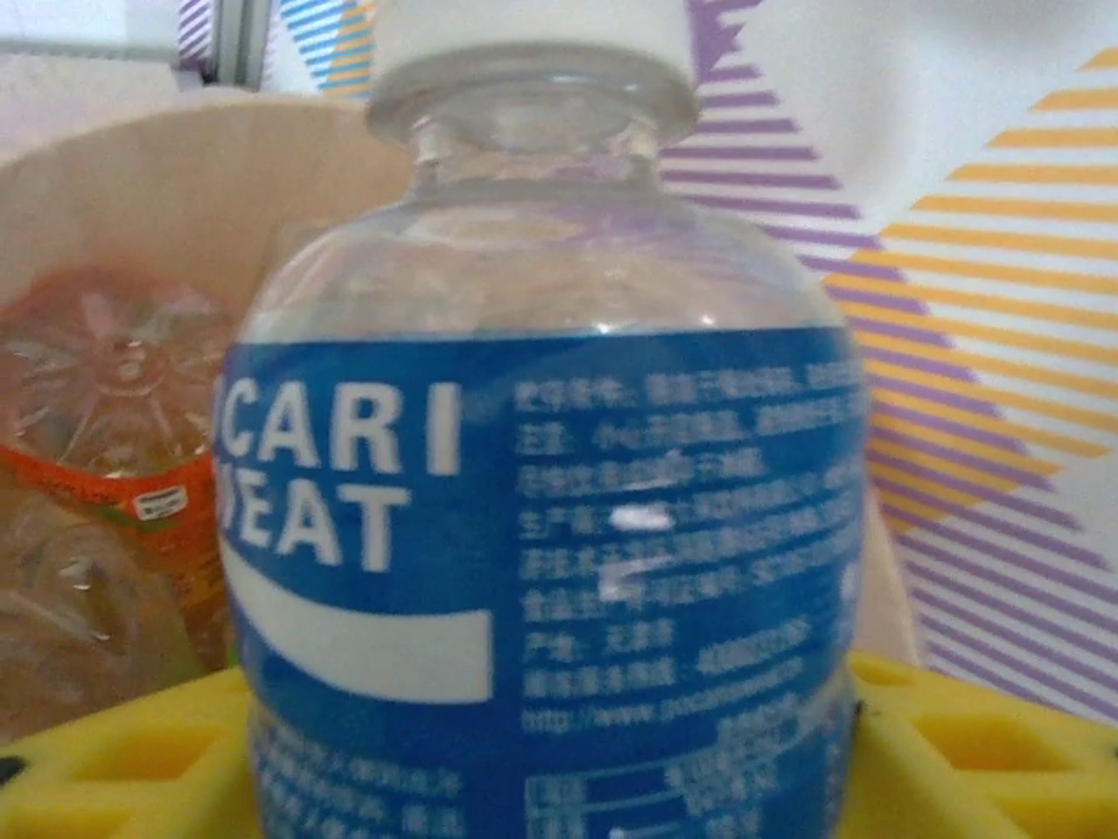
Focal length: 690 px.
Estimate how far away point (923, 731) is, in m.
0.067
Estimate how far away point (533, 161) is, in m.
0.070
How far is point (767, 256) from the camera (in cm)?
6.9
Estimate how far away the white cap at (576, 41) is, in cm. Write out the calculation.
Real size ≈ 3.3 cm
Edges: (376, 41), (690, 41)
Size in the image = 690 - 376 = 314 px
Distance from the camera = focal length * real size / size in the image = 690 * 3.3 / 314 = 7.3 cm
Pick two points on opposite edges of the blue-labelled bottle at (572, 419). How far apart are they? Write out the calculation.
Real size ≈ 6.3 cm
Edges: (215, 419), (863, 419)
Size in the image = 863 - 215 = 648 px
